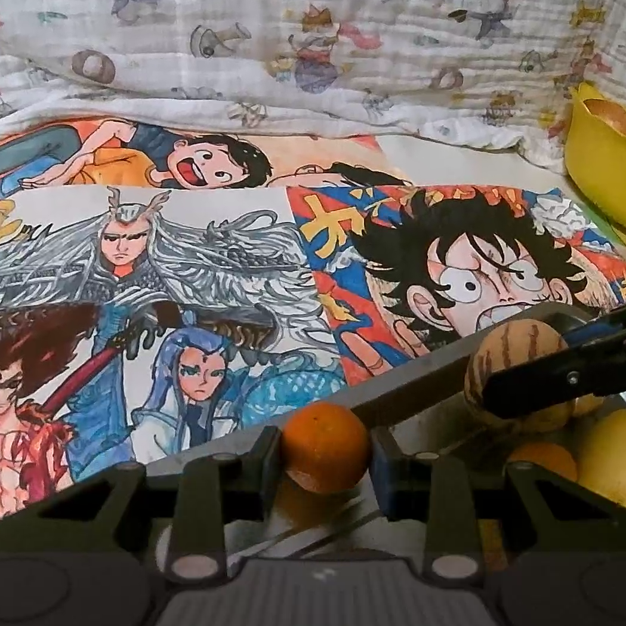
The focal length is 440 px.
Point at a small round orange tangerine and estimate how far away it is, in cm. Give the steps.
Location: (326, 446)
Endpoints: (318, 401), (335, 493)
Size in the image = √((335 − 318)² + (493 − 401)²) = 94 px
Physical size ≈ 3.3 cm
Depth = focal length × physical size ÷ size in the image = 440 × 3.3 ÷ 94 = 15.4 cm
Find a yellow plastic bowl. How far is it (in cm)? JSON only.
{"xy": [620, 186], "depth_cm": 33.6}
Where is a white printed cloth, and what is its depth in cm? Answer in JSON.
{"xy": [262, 19], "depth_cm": 27.6}
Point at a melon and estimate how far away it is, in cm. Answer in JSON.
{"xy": [515, 347], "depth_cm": 17.5}
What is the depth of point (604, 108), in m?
0.336
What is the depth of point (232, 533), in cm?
15.2
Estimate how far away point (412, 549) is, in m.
0.159
